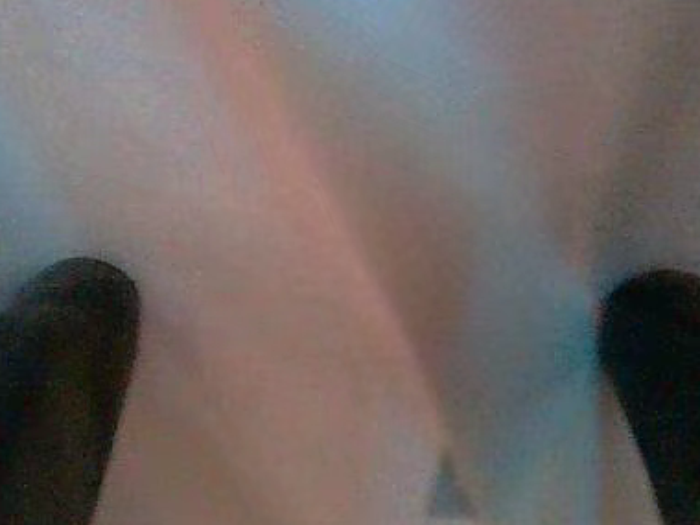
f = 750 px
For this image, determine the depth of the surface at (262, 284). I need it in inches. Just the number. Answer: 3.9
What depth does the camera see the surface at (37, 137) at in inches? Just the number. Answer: 3.7
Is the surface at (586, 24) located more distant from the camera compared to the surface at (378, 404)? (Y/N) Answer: N.
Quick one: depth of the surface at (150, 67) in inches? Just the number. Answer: 3.6
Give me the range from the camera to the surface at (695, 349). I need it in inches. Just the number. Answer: 3.1
